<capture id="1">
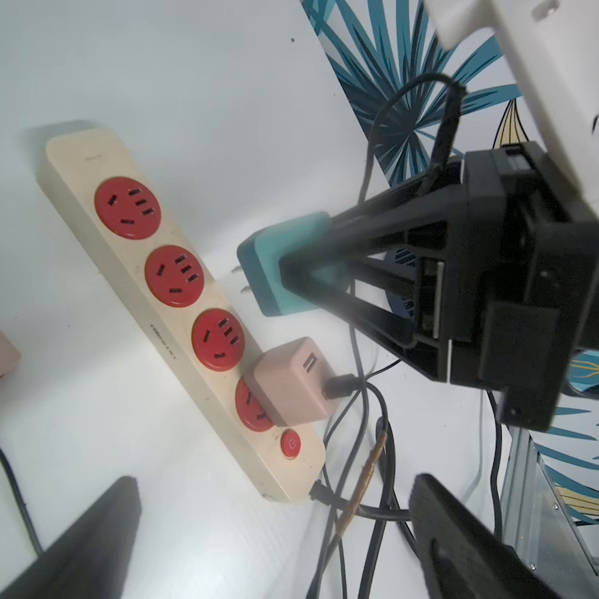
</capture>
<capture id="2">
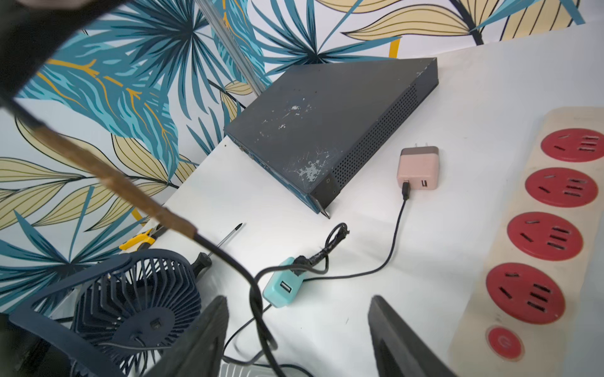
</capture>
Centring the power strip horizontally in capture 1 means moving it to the right.
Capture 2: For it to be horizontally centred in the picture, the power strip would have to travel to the left.
